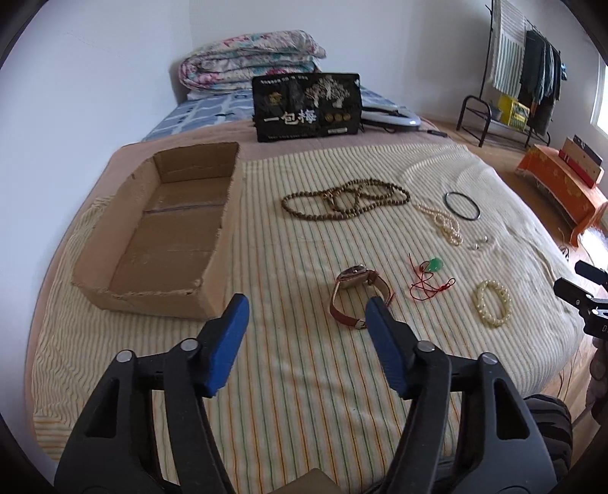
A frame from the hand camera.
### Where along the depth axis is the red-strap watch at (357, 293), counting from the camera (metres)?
0.223 m

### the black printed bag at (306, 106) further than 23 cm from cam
yes

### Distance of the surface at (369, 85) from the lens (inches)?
58.5 in

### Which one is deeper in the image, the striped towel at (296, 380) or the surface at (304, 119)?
the surface at (304, 119)

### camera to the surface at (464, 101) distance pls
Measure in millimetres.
1370 mm

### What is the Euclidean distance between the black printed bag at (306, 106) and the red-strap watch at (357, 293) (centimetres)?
39.9 cm

